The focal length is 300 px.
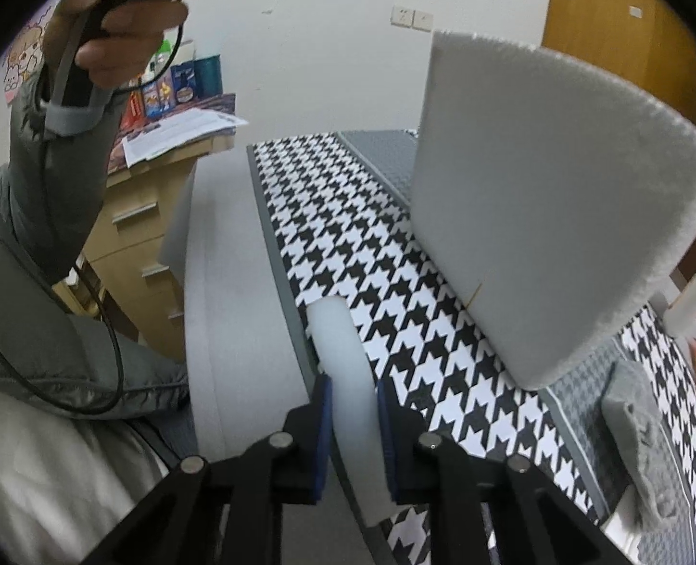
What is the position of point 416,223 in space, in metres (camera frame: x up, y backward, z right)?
(0.046, -0.219, 0.052)

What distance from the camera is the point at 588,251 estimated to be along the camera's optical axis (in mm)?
88

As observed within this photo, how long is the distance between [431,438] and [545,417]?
0.373 feet

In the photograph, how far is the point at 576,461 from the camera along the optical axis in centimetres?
10.9

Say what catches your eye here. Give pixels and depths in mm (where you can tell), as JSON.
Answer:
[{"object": "desk", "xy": [363, 250], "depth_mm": 220}, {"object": "white foam strip", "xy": [342, 356], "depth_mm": 127}, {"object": "crumpled grey cloth", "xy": [638, 438]}]

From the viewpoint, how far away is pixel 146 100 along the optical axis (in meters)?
0.600

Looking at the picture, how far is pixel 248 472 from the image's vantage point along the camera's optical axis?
0.059m

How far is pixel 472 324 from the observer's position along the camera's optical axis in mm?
176

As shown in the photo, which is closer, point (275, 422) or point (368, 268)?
point (275, 422)

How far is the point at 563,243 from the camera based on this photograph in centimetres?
10.0

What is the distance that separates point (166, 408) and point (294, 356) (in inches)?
14.37

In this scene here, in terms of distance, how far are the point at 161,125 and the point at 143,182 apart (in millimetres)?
204

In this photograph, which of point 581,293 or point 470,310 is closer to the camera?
point 581,293

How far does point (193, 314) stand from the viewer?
0.572 ft

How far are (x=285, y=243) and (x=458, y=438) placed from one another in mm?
178

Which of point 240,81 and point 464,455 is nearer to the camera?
point 464,455

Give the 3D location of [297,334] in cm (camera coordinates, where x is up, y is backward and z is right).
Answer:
(-3.0, -16.8, -2.9)

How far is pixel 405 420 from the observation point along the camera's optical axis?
0.085m
